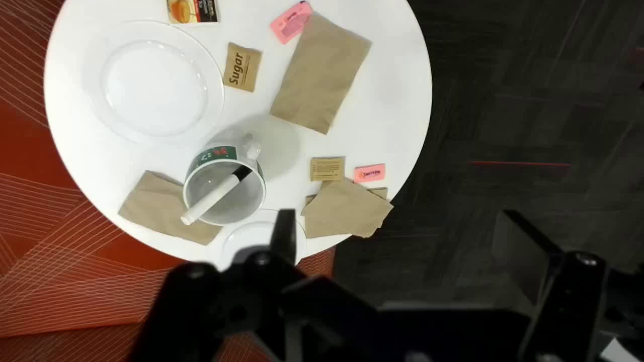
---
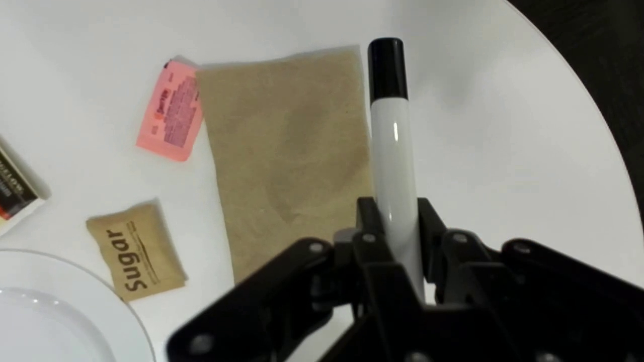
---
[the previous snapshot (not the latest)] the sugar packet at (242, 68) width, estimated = 4.7 centimeters
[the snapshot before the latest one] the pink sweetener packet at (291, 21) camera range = 53.2 centimeters
